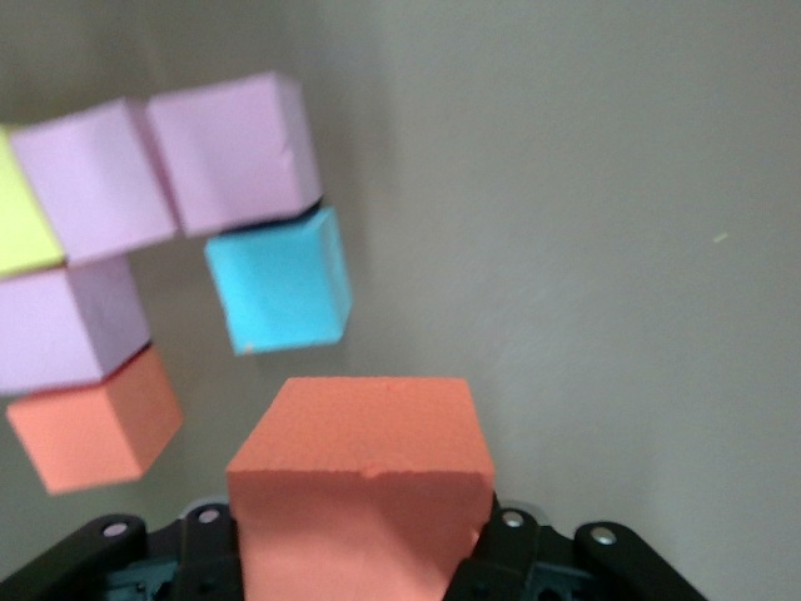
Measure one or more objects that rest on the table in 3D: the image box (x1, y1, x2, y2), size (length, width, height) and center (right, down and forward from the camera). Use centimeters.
blue foam cube: [205, 208, 352, 354], [6.6, 6.2, 5.8], [-6.3, -1.5, 27.6] cm

